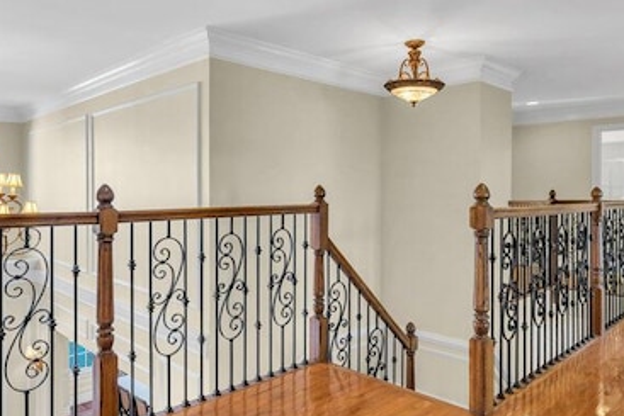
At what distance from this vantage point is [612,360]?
3827 mm

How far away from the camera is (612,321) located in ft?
15.7

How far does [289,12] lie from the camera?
3668mm

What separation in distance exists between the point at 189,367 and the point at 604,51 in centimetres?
464

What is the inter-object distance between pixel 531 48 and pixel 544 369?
8.99 feet

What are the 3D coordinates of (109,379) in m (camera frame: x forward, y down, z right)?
(2.47, 0.81, -0.96)

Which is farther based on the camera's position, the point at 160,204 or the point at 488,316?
the point at 160,204

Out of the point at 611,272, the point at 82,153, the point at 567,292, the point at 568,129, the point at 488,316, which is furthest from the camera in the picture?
the point at 568,129

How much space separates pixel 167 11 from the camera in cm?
360

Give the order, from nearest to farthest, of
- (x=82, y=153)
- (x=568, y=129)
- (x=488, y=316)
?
(x=488, y=316), (x=82, y=153), (x=568, y=129)

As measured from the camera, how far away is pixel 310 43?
4.43m

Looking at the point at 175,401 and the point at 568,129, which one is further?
the point at 568,129

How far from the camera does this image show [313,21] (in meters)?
3.86

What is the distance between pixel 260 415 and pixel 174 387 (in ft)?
8.06

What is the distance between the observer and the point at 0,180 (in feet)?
13.8

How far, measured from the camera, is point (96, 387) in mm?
2475

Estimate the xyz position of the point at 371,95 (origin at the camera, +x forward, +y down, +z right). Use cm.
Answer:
(579, -125, 65)

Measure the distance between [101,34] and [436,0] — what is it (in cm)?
261

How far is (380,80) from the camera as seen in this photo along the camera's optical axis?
5740 millimetres

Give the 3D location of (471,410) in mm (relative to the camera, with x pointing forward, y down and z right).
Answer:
(2795, 1035, 815)

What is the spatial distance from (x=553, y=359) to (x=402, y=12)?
262cm

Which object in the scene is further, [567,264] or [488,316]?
[567,264]

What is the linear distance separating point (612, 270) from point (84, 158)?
563 cm
